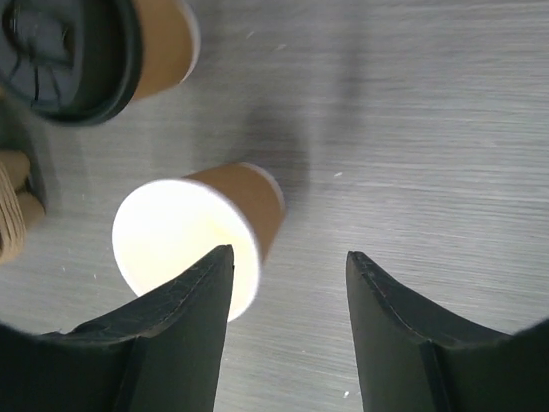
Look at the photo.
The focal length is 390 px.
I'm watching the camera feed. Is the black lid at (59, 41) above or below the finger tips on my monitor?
In the picture, the black lid at (59, 41) is above the finger tips.
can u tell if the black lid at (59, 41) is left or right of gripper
Should be left.
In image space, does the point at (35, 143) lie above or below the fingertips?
The point at (35, 143) appears above the fingertips in the image.
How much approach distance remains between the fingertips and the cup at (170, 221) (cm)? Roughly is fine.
5 centimetres forward.
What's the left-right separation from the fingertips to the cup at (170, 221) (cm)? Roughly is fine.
Around 6 centimetres to the left.
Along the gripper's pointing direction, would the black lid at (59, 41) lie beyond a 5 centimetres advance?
yes
